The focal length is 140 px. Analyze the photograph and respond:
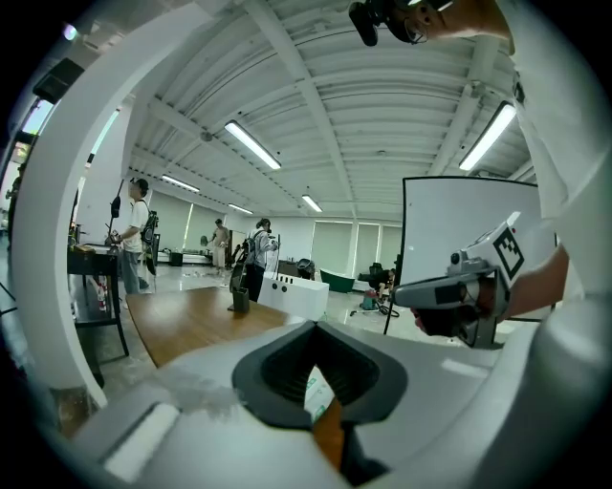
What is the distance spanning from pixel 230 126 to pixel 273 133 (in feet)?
2.400

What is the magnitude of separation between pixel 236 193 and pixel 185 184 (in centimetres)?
166.0

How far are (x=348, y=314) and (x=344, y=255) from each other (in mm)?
2130

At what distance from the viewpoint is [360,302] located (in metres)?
3.627

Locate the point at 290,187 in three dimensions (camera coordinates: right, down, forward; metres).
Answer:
(-0.531, -1.653, 3.749)

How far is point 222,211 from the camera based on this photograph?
496.3cm

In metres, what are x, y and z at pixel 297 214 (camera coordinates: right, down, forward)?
(-0.399, -1.143, 4.805)

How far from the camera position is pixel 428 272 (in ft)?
2.444

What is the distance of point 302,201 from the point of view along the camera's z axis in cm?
447.0

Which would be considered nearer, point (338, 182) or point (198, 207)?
point (338, 182)

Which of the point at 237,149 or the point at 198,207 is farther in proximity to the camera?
the point at 198,207

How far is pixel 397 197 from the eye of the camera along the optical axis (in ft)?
10.647

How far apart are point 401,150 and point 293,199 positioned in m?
3.240

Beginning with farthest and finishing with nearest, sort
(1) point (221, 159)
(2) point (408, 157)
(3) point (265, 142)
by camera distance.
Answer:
(1) point (221, 159) > (3) point (265, 142) > (2) point (408, 157)

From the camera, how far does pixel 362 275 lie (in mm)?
4491

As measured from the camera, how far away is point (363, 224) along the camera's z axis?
14.848 feet

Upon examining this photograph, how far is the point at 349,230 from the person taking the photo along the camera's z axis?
451.9 cm
